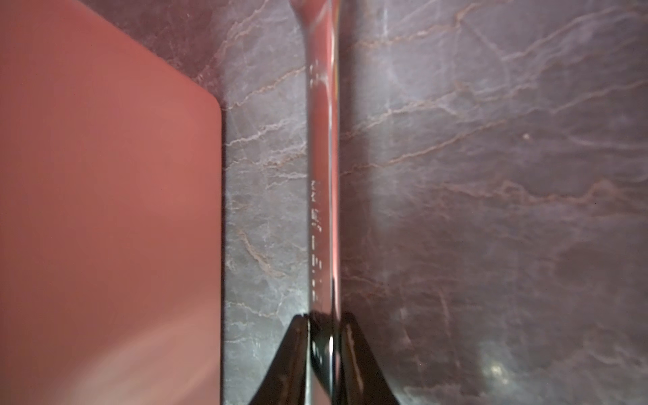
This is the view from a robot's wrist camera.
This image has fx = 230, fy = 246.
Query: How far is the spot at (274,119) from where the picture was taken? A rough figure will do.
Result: The depth of the spot at (274,119) is 11 cm.
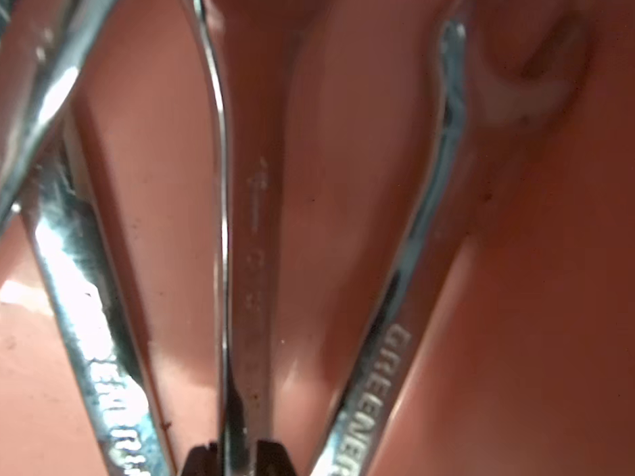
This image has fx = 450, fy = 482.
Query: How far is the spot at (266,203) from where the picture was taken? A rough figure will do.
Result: The depth of the spot at (266,203) is 10 cm.
